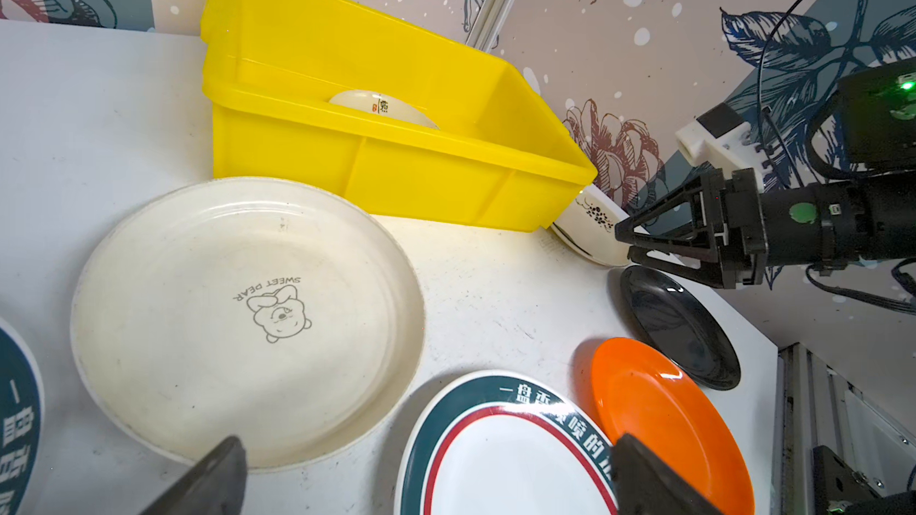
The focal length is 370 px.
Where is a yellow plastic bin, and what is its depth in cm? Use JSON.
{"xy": [299, 45], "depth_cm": 43.7}
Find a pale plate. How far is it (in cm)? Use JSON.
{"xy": [248, 312], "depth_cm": 24.6}
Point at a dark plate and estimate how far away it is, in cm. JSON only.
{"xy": [682, 330], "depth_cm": 43.0}
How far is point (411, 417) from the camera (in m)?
0.245
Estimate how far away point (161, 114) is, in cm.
33.2
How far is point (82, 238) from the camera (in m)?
0.234
